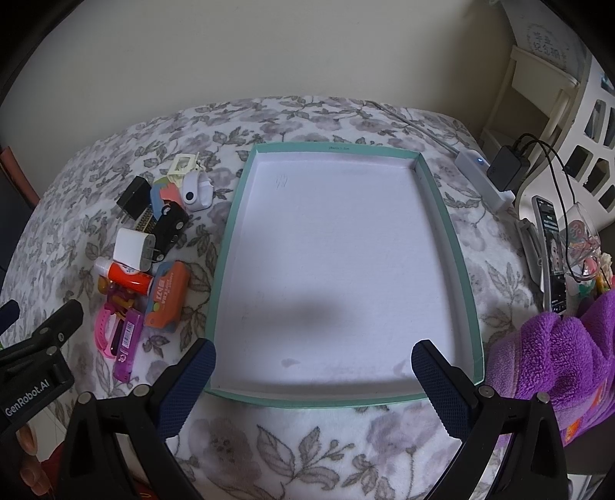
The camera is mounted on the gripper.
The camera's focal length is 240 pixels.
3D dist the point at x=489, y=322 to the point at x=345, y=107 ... 44.1 cm.
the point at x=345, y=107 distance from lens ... 38.6 cm.
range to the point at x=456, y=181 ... 29.3 cm.
